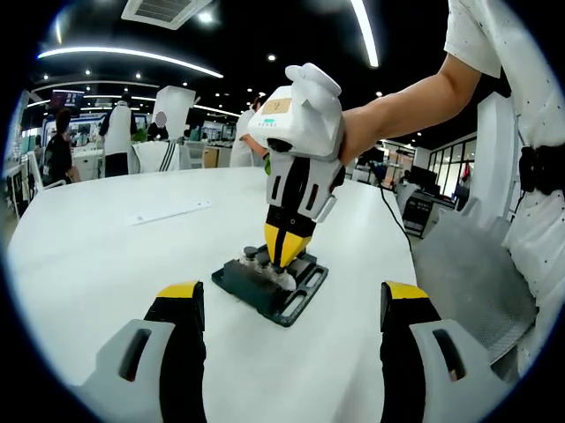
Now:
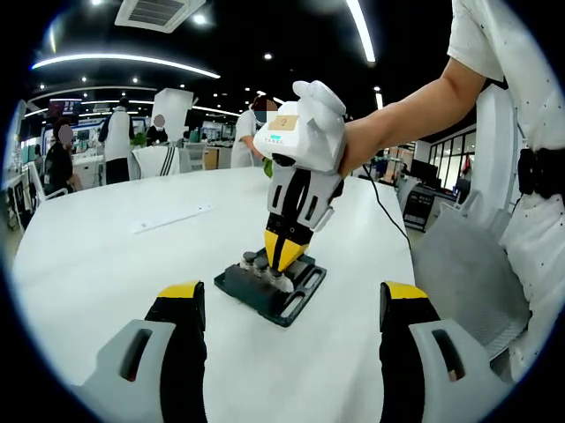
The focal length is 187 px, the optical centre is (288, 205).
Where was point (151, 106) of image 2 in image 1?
[153, 103]
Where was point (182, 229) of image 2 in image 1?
[179, 223]
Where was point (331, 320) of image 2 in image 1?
[334, 320]
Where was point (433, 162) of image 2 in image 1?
[432, 169]
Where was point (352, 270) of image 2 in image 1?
[354, 270]
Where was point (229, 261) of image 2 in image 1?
[228, 256]
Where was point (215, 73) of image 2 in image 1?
[218, 72]
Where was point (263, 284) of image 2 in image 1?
[264, 280]
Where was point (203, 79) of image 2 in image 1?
[206, 78]
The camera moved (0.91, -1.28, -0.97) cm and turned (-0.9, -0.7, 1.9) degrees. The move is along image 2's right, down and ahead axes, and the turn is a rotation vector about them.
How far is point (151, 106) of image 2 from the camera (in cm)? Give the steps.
Same point in image 1: (153, 103)
Lens distortion: too large to triangulate
Estimated depth ≈ 443.2 cm
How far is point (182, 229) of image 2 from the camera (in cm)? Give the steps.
Same point in image 1: (179, 223)
Lens distortion: too large to triangulate
Estimated depth ≈ 40.5 cm
